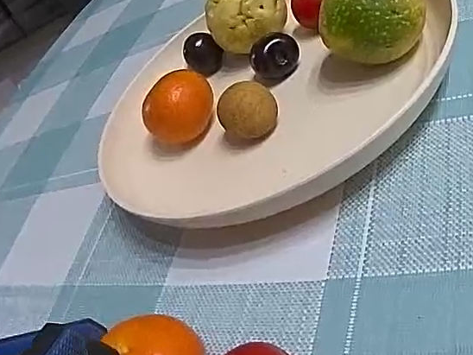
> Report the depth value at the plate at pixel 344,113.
About 24.0 cm from the camera.
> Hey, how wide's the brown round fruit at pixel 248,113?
Around 2.8 cm, I'd say.
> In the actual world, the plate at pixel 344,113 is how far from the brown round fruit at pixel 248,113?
They're about 4.4 cm apart.
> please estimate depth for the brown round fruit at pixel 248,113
About 23.8 cm from the camera.
